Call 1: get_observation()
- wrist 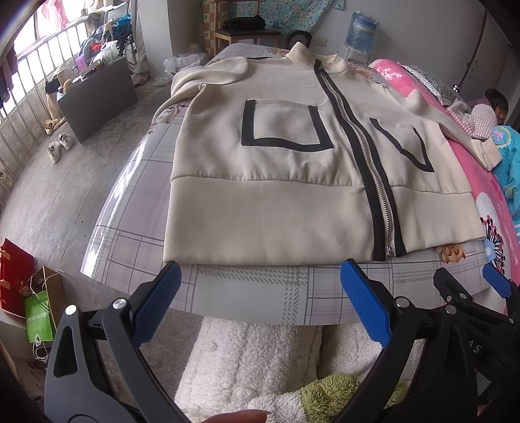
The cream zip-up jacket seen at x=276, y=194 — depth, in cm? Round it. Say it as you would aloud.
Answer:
twenty centimetres
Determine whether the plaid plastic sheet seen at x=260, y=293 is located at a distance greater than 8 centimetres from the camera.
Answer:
yep
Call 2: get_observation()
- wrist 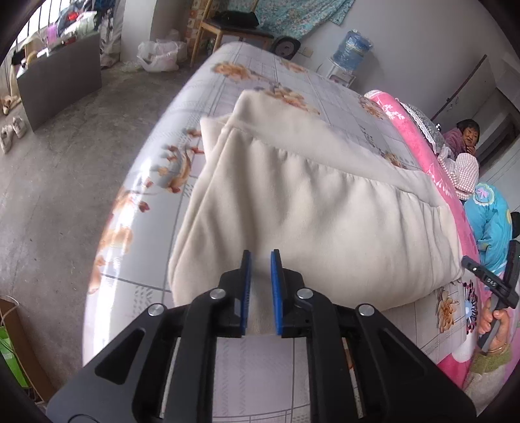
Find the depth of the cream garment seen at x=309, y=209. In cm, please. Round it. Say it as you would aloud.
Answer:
sixteen centimetres
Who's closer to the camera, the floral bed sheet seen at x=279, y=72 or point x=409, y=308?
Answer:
point x=409, y=308
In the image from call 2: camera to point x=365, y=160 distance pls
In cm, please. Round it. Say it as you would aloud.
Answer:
twenty-two centimetres
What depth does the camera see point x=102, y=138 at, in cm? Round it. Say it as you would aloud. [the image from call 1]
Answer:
ninety-four centimetres
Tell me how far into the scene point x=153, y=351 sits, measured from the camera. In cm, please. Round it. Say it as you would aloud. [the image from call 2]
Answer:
five centimetres
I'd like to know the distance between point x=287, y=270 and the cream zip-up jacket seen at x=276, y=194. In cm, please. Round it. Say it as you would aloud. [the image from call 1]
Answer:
eight centimetres
